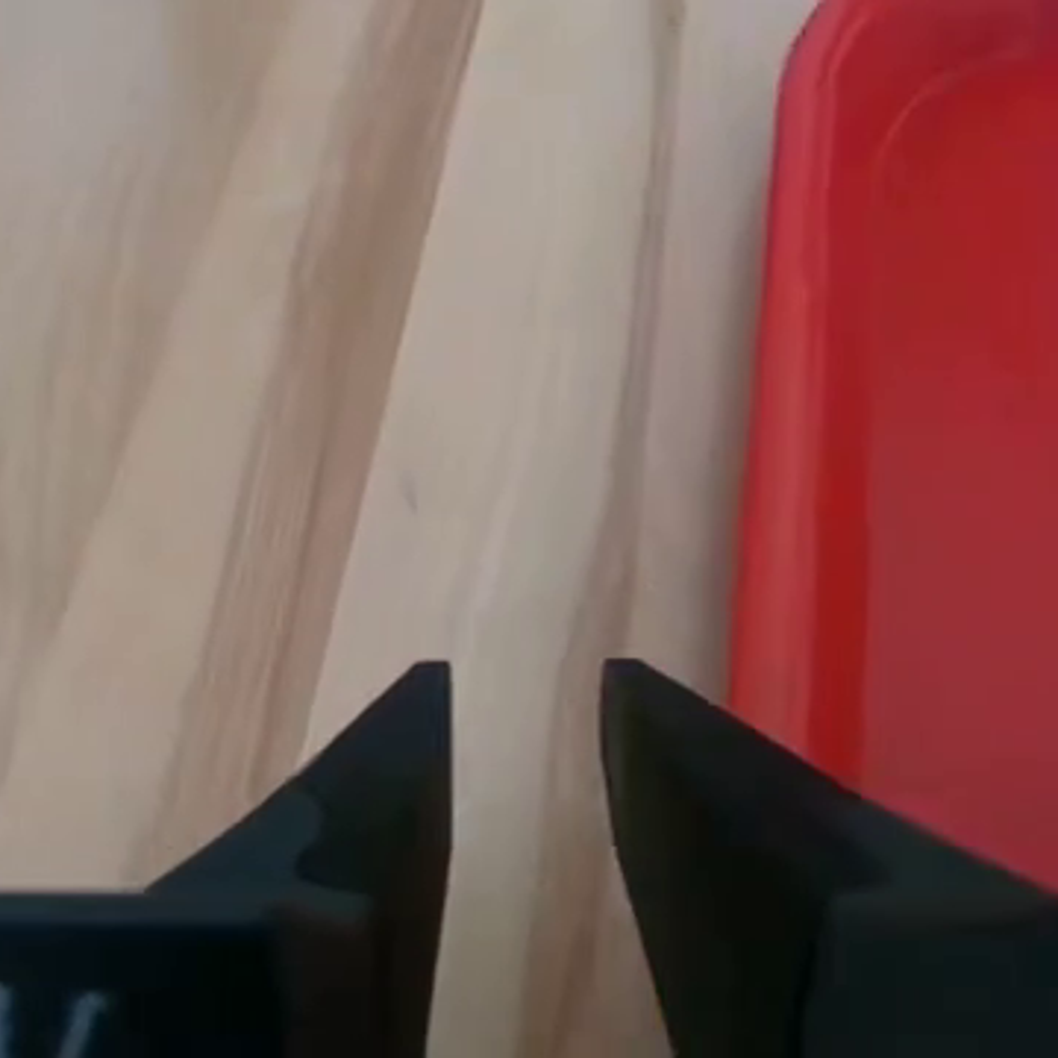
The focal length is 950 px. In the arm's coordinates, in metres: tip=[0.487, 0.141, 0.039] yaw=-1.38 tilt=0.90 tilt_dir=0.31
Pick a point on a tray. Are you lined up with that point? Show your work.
Tray: pixel (1050, 606)
Going straight down, the gripper lands at: (538, 781)
Error right in the image ≈ 0.078 m
Error up in the image ≈ 0.023 m
Image right, in the arm's axes = (cos(yaw), sin(yaw)) = (cos(-1.38), sin(-1.38)) = (0.190, -0.982)
Image up, in the arm's axes = (-sin(yaw), cos(yaw)) = (0.982, 0.190)
Move = error right * image right + error up * image up = 0.078 * (0.190, -0.982) + 0.023 * (0.982, 0.190) = (0.037, -0.072) m
Goal = tip + move = (0.487, 0.141) + (0.037, -0.072) = (0.524, 0.069) m
Length of the move = sqrt(0.037^2 + (-0.072)^2) = 0.081 m
Lined up (within 0.02 m)? 0.081 >= 0.02, so no
